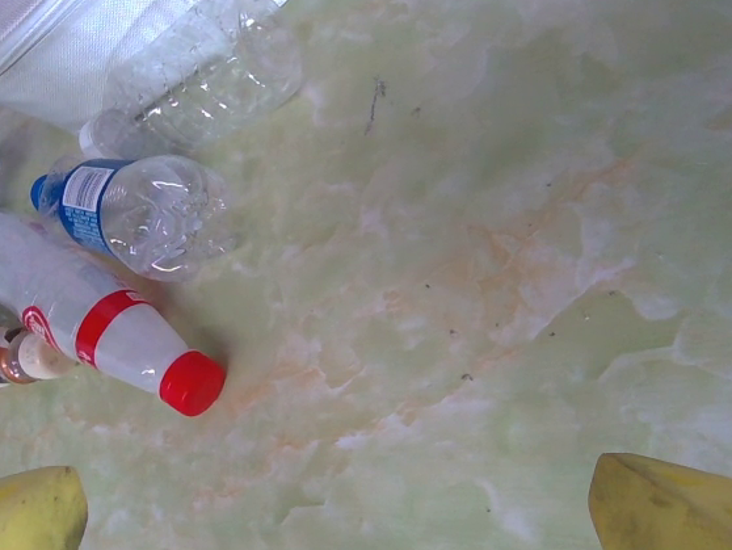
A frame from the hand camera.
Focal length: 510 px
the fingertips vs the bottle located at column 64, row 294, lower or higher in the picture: lower
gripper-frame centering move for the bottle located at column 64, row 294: 0.146m to the left, then 0.050m down
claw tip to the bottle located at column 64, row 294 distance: 0.240m
